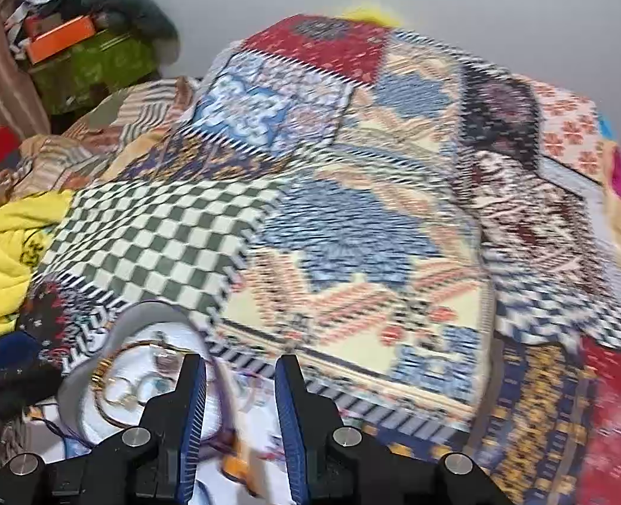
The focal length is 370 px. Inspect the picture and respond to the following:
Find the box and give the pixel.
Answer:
(79, 390)

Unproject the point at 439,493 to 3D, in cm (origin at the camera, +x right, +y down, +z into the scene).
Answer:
(3.1, 5.1, 6.5)

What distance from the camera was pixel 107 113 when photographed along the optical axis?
934 millimetres

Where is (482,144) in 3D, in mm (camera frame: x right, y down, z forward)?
(256, -156, 482)

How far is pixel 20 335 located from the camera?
0.444 feet

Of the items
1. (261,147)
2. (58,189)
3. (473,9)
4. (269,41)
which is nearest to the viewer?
(261,147)

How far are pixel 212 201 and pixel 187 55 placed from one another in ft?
5.14

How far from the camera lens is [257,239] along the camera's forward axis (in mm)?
256

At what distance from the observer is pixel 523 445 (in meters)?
0.17

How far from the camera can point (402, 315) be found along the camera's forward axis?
22.1 centimetres

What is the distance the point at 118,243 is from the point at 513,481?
12.85 inches

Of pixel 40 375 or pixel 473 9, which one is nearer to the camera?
pixel 40 375

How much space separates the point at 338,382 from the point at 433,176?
1.110 feet

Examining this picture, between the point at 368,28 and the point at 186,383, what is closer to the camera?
the point at 186,383

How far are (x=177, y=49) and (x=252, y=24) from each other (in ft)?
1.40

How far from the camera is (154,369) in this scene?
0.19m

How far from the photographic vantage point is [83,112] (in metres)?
1.31

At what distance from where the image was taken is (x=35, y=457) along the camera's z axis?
52mm
